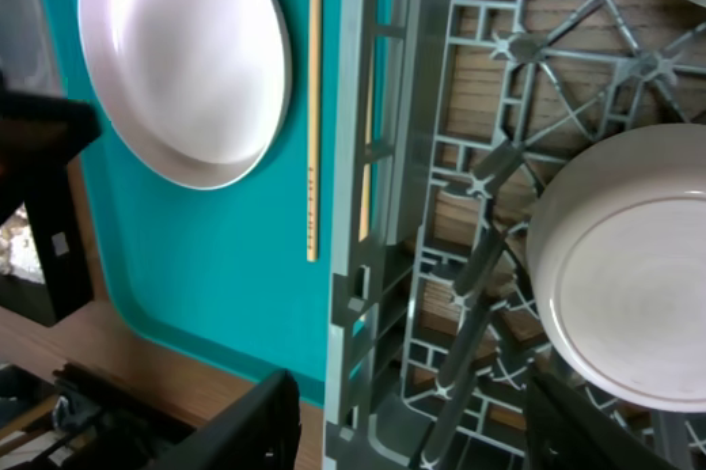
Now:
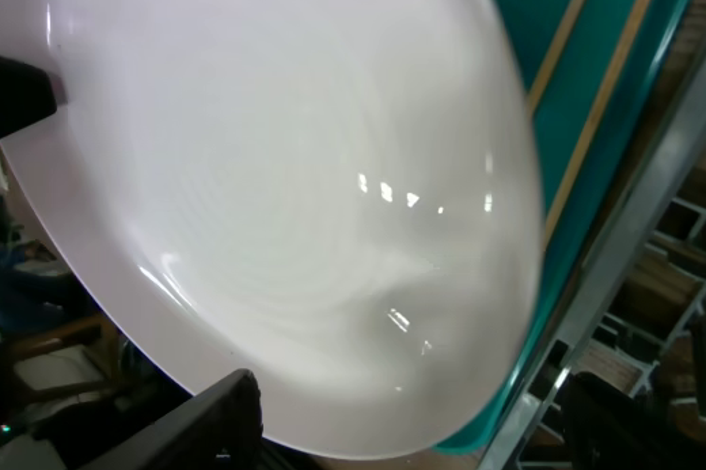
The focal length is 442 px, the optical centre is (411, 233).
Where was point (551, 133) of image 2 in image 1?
hidden
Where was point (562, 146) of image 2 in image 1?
hidden
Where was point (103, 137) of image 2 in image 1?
out of view
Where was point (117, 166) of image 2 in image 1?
out of view
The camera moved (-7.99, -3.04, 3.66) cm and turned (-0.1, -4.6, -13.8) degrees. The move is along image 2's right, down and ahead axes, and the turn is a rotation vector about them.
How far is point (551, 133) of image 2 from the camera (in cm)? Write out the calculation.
Match in image 1: hidden, so can't triangulate
Depth ≈ 24.9 cm
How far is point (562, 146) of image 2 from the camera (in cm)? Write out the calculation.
Match in image 1: hidden, so can't triangulate
Depth ≈ 24.7 cm
